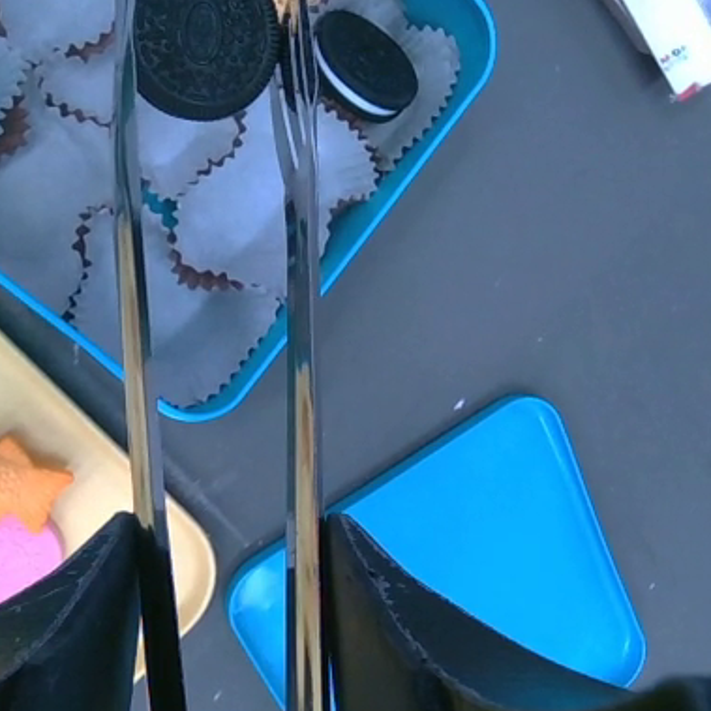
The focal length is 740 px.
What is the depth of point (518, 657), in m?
0.08
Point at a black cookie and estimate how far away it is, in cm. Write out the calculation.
Position in the image: (205, 29)
Edge pixels: (136, 46), (278, 46)
Size in pixels = 278 - 136 = 142 px
True size ~ 2.6 cm
Distance from the camera = focal length * true size / size in pixels = 740 * 2.6 / 142 = 13.5 cm
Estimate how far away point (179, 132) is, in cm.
27.9
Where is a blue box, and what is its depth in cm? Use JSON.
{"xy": [434, 10], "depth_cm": 27.2}
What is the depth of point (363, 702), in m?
0.10
